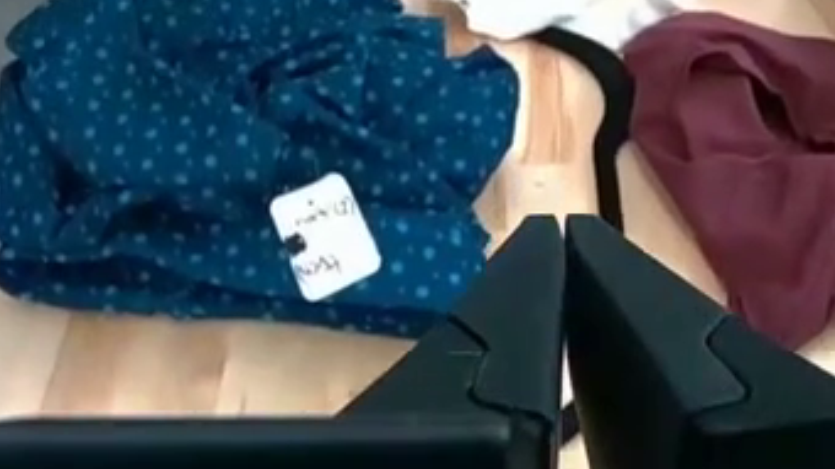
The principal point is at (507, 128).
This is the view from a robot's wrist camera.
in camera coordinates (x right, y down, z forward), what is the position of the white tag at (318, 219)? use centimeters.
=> (-8.1, 4.1, 35.3)
